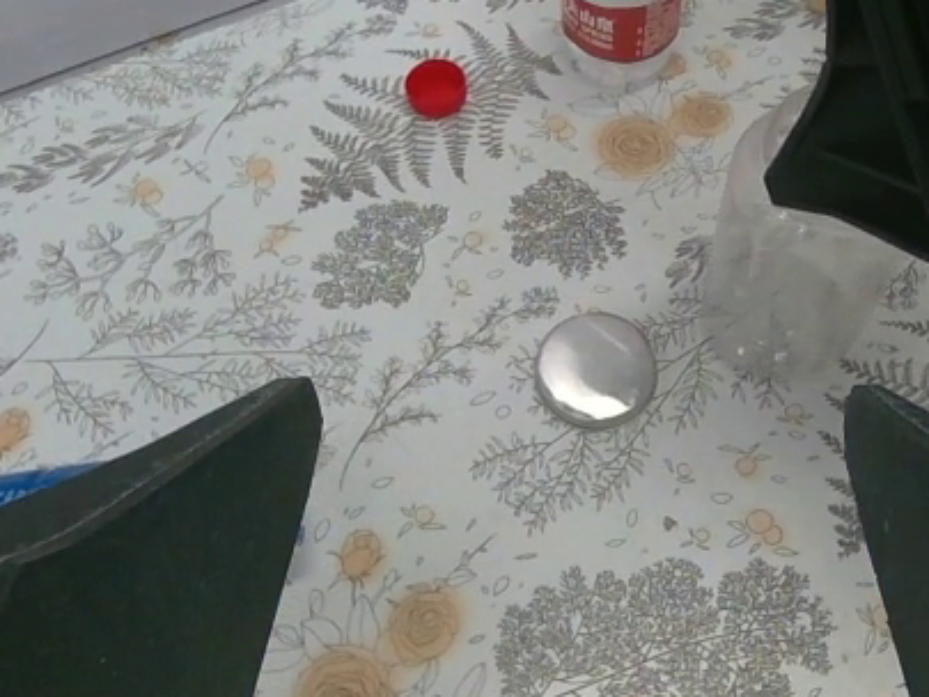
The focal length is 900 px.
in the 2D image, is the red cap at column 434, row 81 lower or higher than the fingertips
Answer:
The red cap at column 434, row 81 is higher in the 2D image.
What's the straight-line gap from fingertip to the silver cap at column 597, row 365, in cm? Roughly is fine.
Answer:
The silver cap at column 597, row 365 lies roughly 25 cm from the fingertips.
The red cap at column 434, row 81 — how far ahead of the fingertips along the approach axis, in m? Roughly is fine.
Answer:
The remaining forward travel before the fingers are even with the red cap at column 434, row 81 is 0.31 m.
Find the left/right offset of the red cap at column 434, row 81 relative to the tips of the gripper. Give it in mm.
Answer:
Measured sideways from the fingers, the position of the red cap at column 434, row 81 is 81 mm left.
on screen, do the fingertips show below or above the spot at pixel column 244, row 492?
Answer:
In the frame, the fingertips are above the spot at pixel column 244, row 492.
